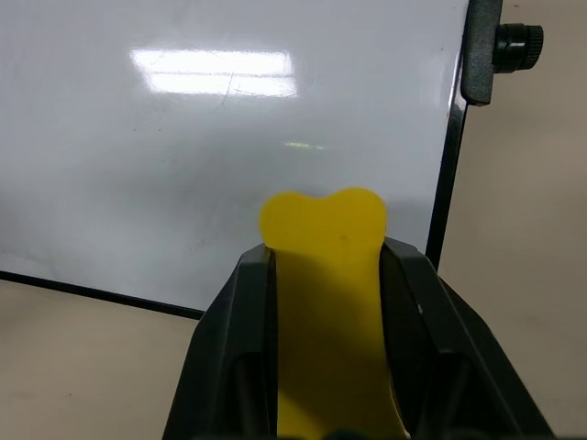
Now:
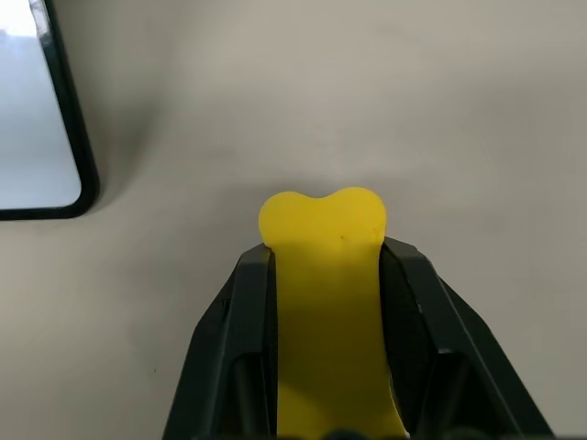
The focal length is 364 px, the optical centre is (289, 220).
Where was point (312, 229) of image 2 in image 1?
moved
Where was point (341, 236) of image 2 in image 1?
moved
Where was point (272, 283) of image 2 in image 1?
on the gripper
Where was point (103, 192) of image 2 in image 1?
hidden
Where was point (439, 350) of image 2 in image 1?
on the gripper
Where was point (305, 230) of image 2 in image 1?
moved
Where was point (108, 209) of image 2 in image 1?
hidden
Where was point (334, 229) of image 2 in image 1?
moved
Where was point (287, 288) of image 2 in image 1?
moved
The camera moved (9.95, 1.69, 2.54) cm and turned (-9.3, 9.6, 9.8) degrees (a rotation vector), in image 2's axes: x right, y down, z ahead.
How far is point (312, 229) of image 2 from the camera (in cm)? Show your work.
Same point in image 1: it moved, so can't triangulate
Estimated depth ≈ 8.9 cm
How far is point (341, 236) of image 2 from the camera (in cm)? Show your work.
Same point in image 1: it moved, so can't triangulate
Estimated depth ≈ 8.8 cm
